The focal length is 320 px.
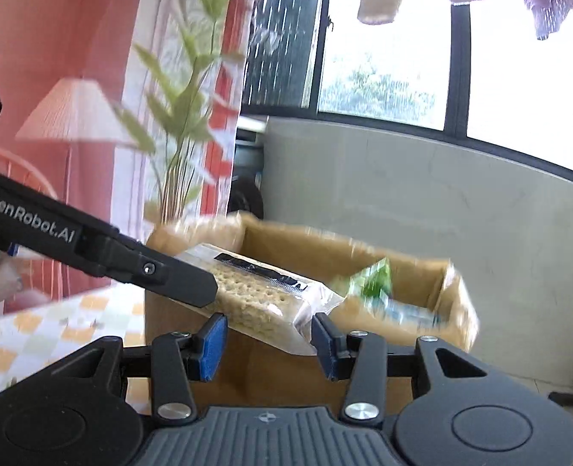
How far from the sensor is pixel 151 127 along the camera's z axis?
0.643 m

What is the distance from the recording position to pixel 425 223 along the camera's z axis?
4.466 ft

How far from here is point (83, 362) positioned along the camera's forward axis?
2.77 inches

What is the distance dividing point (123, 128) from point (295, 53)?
1.376m

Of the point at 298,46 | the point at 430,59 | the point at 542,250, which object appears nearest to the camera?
the point at 542,250

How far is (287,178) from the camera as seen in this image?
1.572 m

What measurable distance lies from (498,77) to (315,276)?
61.48 inches

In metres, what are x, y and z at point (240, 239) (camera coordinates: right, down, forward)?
(-0.064, 0.009, 0.441)

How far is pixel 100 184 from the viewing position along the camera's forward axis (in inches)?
22.39

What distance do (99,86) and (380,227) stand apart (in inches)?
49.78

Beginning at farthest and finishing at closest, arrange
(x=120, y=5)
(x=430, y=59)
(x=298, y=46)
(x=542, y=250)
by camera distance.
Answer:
(x=298, y=46) → (x=430, y=59) → (x=542, y=250) → (x=120, y=5)

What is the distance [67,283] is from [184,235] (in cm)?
43.1

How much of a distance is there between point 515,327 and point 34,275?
184.5 centimetres

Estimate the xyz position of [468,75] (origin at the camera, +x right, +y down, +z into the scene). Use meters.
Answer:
(0.919, -0.791, 1.274)

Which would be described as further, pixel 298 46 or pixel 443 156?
pixel 298 46

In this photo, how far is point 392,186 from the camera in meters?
1.393

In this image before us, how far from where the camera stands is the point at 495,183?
3.952 ft

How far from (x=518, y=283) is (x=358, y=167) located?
97.0 cm

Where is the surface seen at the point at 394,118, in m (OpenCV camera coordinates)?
(0.552, -0.577, 1.480)

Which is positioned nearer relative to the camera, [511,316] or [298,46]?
[511,316]

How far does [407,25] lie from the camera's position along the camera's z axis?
1.338 meters

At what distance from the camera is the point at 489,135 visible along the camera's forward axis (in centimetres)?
130.2

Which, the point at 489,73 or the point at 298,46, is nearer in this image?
the point at 489,73
